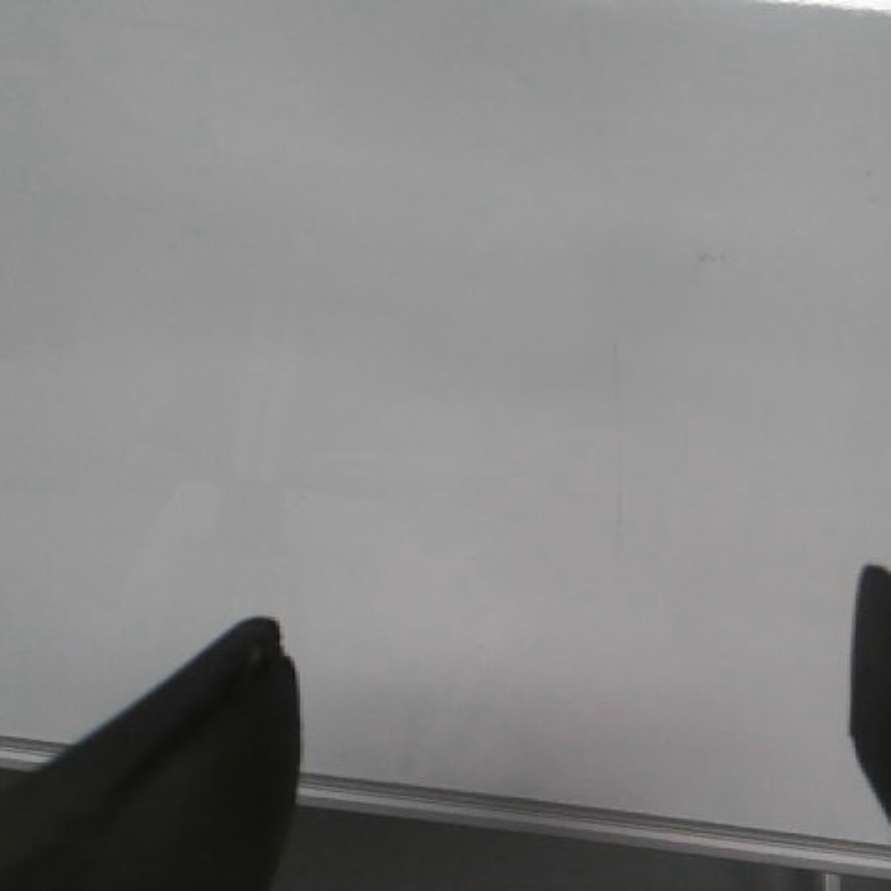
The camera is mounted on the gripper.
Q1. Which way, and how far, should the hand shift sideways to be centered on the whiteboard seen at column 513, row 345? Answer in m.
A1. Around 0.022 m to the left.

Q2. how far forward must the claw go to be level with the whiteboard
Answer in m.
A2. About 0.210 m, forward only.

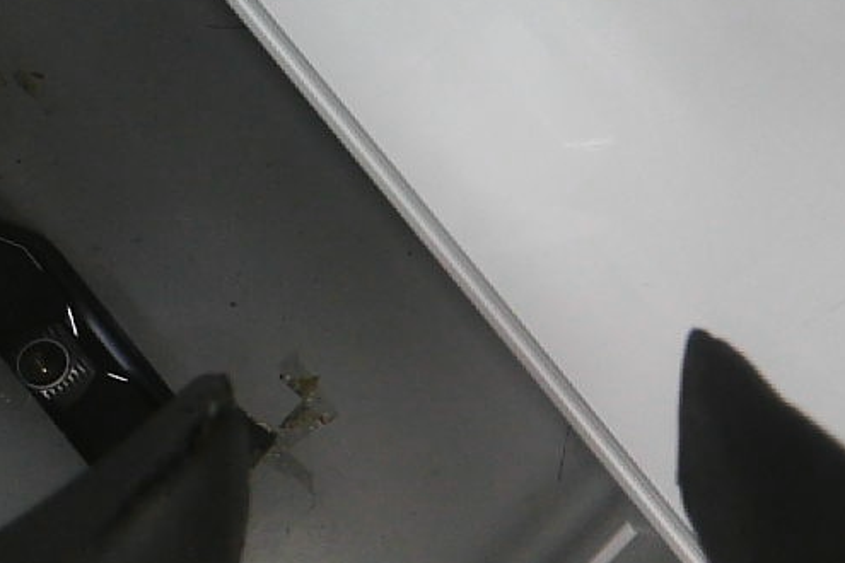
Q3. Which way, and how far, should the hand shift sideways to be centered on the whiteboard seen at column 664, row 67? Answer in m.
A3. Around 0.083 m to the right.

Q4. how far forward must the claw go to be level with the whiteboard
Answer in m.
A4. About 0.248 m, forward only.

